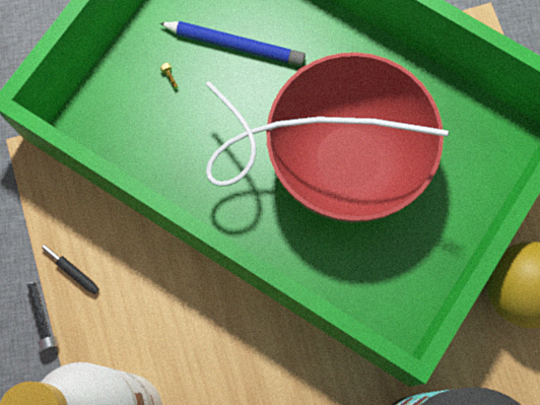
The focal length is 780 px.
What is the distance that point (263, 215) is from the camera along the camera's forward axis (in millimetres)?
640

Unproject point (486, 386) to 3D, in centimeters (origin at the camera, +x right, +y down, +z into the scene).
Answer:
(17.1, 14.5, 60.3)

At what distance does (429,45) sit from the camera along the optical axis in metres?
0.655

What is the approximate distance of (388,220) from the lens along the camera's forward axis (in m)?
0.637

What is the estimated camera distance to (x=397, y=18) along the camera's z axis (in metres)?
0.650

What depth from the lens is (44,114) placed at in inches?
25.60

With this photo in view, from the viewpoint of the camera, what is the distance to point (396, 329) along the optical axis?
0.613m

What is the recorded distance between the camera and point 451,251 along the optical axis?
62.9 centimetres

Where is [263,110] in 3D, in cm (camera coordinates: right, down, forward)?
(-0.5, -7.8, 66.5)

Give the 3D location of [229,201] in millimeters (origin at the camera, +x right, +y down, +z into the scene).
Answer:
(-33, -1, 644)

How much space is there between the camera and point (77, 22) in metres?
0.618

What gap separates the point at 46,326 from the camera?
2.015ft
